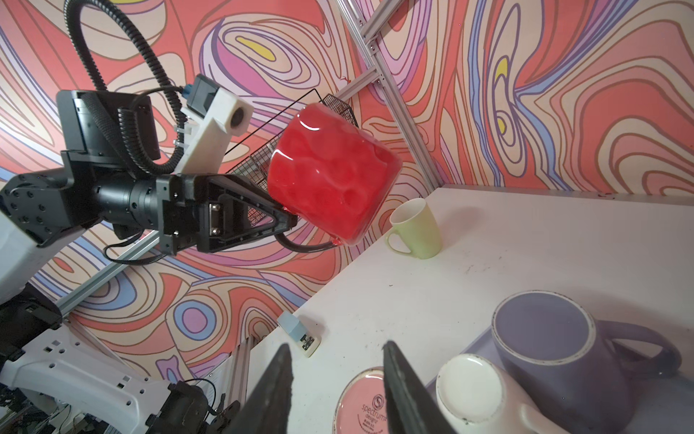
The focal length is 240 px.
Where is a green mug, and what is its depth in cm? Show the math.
Position in the image: (415, 229)
Endpoints: (399, 206), (422, 258)
Apparent size = √((422 - 399)² + (258 - 206)²) = 57 px
Real size ≈ 11.8 cm
Depth = focal length × real size / apparent size = 240 × 11.8 / 57 = 49.7 cm
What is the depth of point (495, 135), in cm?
53.0
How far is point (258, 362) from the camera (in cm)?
58.9
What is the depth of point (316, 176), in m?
0.170
